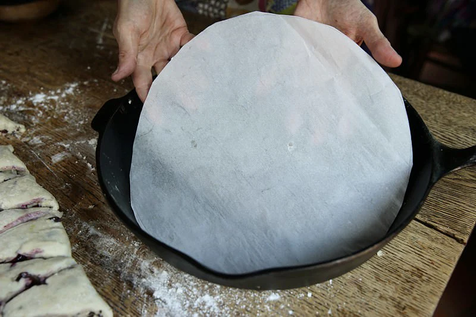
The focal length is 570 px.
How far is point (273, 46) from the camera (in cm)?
55.3
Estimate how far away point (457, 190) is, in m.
0.57
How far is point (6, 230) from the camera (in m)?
0.50
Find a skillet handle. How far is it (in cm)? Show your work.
Position in the image: (105, 115)
Opposite edges: (94, 129), (116, 99)
Size in the image = sqrt((116 - 94)**2 + (129 - 99)**2) = 37 px
True size ~ 3.4 cm
Distance from the camera = focal length * true size / size in the image = 570 * 3.4 / 37 = 52.4 cm
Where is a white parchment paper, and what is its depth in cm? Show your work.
Position in the image: (271, 146)
Opposite edges: (130, 175), (406, 120)
Size in the image = sqrt((406 - 130)**2 + (175 - 120)**2) = 281 px
True size ~ 26.9 cm
Distance from the camera = focal length * true size / size in the image = 570 * 26.9 / 281 = 54.6 cm
